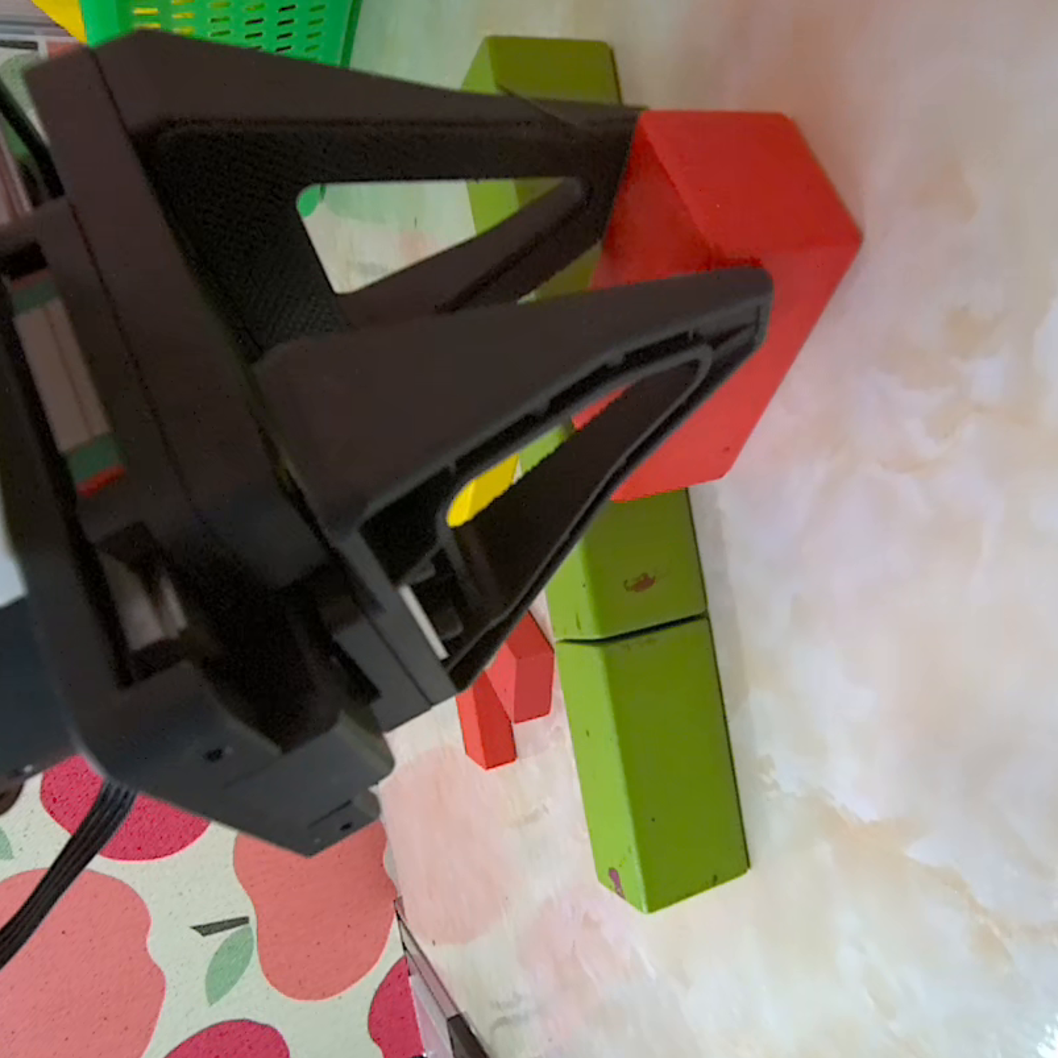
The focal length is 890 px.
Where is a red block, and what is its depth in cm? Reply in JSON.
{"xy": [725, 199], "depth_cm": 13.7}
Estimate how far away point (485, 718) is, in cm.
36.8
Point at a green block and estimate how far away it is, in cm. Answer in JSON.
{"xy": [638, 683], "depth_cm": 20.3}
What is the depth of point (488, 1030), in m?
0.548
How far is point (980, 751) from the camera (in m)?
0.145
